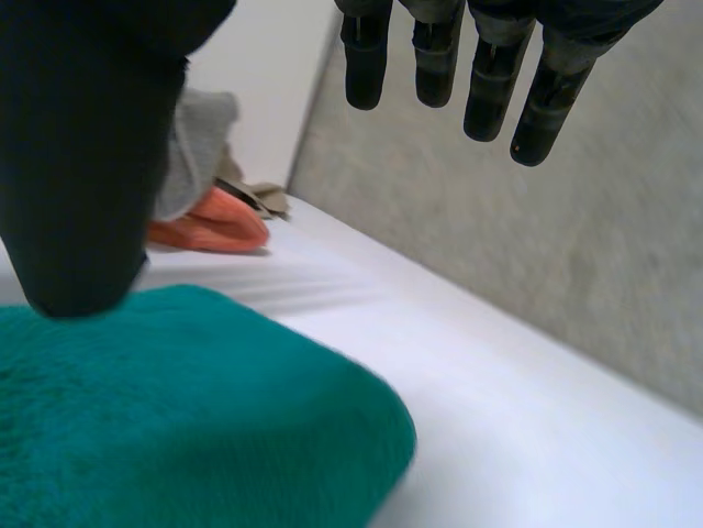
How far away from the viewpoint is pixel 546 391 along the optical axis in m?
0.432

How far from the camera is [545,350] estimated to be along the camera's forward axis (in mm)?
550

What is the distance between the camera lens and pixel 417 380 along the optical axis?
366 millimetres

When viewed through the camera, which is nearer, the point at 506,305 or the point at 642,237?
the point at 642,237

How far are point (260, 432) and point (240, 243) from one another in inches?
12.74

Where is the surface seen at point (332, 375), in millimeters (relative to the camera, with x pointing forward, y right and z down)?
(233, -8, 62)

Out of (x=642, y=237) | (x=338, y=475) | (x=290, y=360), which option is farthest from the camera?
(x=642, y=237)

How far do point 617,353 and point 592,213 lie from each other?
0.185m

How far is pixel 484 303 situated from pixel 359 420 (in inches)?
19.52

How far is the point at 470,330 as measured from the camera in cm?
52.3

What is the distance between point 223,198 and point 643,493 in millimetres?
450

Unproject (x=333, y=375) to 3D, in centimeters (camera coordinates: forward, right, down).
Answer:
(23.4, -0.8, 6.2)

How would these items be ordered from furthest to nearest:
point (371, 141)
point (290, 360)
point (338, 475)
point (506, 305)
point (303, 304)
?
point (371, 141)
point (506, 305)
point (303, 304)
point (290, 360)
point (338, 475)

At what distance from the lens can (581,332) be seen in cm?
58.6

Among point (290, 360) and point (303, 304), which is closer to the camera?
point (290, 360)

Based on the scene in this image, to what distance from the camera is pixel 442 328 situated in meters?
0.499

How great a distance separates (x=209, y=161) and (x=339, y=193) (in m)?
0.418

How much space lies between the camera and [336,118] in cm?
86.3

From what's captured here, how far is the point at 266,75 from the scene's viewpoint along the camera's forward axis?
81.4 cm

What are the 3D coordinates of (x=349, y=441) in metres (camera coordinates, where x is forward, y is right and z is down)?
(0.201, 0.001, 0.084)

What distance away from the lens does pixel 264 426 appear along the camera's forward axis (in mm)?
191

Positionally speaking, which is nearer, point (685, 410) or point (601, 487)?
point (601, 487)

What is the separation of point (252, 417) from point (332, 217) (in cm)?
69.3
